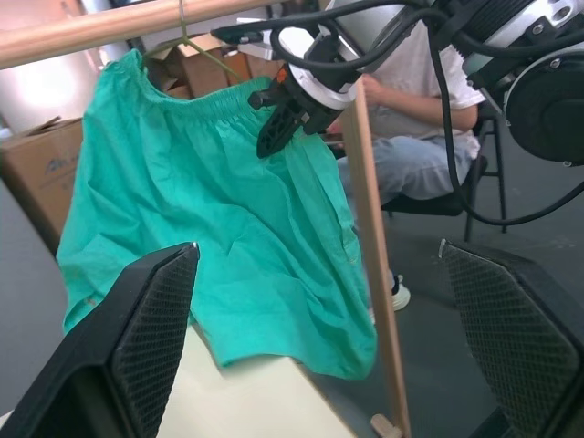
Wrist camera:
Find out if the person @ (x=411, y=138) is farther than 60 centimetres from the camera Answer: yes
